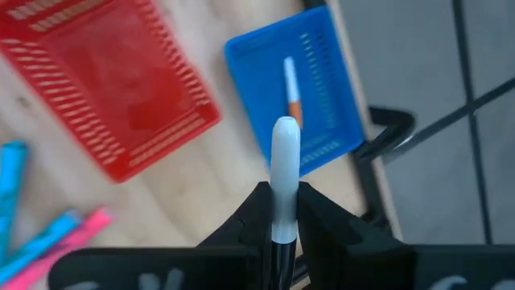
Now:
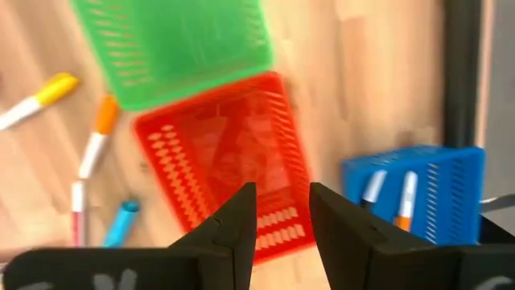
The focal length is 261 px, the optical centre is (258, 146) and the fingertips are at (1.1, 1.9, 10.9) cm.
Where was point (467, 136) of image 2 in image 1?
[321, 3]
